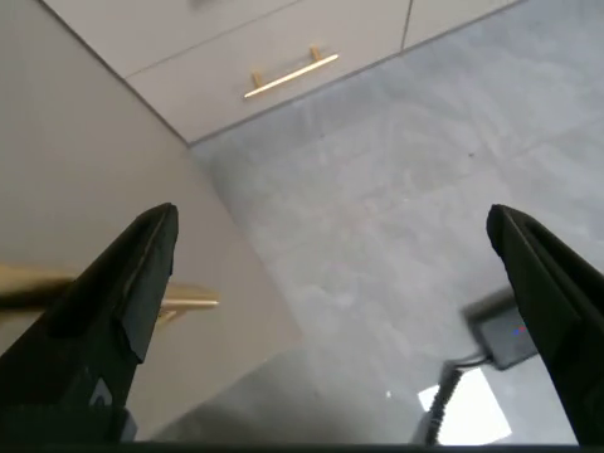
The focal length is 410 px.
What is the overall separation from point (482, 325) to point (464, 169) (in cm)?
29.7

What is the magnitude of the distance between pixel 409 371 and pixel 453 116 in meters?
0.502

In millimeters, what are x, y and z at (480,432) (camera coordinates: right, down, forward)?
(311, 359, 716)

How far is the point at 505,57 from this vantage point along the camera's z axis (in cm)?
83.3

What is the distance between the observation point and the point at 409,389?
2.430 feet

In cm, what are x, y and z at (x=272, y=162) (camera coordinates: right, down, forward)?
(-6.1, -13.1, 84.7)

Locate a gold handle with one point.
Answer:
[292, 76]

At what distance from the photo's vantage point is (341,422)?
2.432 feet

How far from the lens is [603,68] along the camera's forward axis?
31.86 inches

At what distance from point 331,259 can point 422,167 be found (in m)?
0.255

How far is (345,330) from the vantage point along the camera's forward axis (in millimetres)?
772

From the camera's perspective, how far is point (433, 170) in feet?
2.658

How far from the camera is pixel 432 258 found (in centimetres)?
78.0

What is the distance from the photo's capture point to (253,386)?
2.528 feet

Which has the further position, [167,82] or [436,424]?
[436,424]

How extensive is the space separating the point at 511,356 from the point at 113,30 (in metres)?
0.771
